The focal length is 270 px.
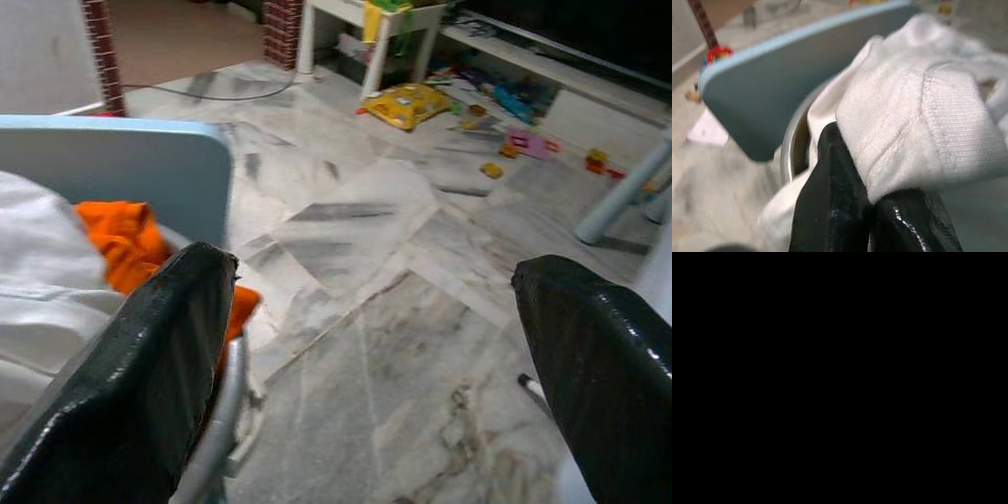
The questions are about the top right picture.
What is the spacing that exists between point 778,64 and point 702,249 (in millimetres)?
737

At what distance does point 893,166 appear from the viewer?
0.062 metres

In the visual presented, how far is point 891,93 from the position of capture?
72mm

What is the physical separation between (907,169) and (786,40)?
0.328 meters

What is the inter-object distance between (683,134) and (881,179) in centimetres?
119.6

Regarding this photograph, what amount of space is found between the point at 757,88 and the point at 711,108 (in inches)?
2.43

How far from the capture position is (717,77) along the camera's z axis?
12.78 inches

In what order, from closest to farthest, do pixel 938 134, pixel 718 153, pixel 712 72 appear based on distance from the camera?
pixel 938 134, pixel 712 72, pixel 718 153

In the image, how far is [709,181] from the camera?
0.941 m

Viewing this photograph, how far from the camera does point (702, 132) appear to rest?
107.7 centimetres

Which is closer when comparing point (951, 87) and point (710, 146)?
point (951, 87)

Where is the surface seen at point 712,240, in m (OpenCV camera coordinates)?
(-0.394, 0.353, 0.838)

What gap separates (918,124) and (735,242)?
0.912m

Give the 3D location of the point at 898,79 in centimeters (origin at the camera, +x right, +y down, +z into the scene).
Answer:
(1.6, -1.3, 7.5)

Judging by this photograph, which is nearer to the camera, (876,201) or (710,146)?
(876,201)

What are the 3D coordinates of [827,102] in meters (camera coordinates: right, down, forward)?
(-0.007, -0.013, 0.146)

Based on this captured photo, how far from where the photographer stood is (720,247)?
81.6cm

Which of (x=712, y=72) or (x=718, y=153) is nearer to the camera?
(x=712, y=72)

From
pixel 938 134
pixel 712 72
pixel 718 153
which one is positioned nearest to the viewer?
pixel 938 134

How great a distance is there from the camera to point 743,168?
0.968 metres

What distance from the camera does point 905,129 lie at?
0.063 m

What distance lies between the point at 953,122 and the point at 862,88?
1.17 inches

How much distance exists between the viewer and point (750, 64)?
1.111 feet
